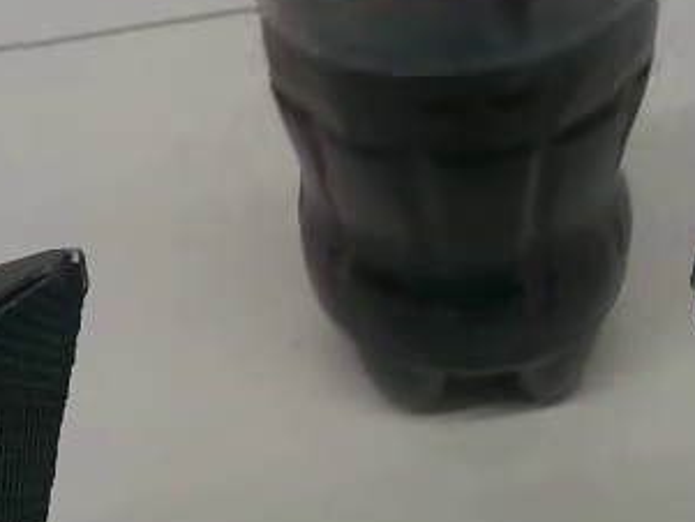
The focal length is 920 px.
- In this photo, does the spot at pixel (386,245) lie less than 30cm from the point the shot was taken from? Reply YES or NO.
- YES
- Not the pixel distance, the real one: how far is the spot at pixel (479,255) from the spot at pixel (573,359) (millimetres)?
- Just about 36mm.
